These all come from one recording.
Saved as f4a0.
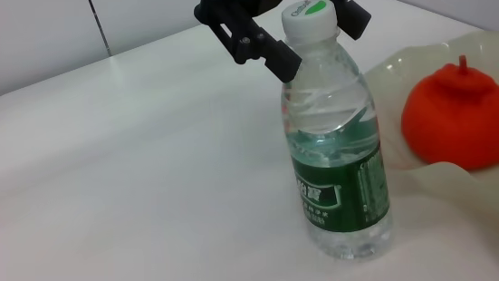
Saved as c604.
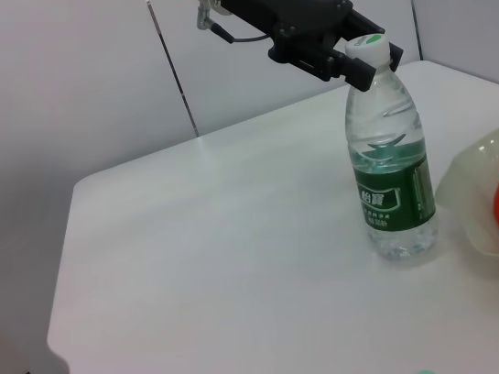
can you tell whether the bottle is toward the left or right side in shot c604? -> right
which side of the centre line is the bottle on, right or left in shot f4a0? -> right
